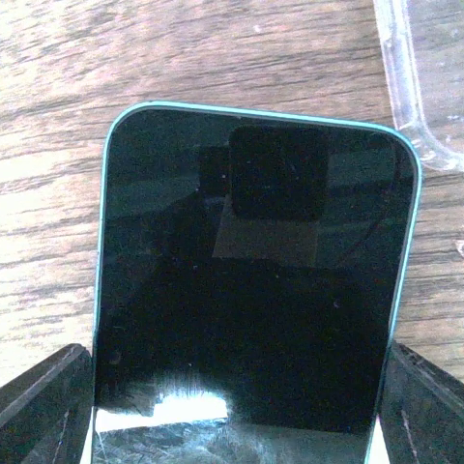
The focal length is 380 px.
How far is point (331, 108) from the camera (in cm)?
9.0
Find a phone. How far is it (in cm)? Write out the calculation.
Position in the image: (255, 227)
Endpoints: (97, 280), (399, 297)
Apparent size = √((399 - 97)² + (297 - 280)²) = 302 px
Actual size ≈ 6.6 cm
Distance = focal length · actual size / apparent size = 380 · 6.6 / 302 = 8.3 cm
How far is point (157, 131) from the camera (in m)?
0.08
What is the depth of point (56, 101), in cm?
9.8
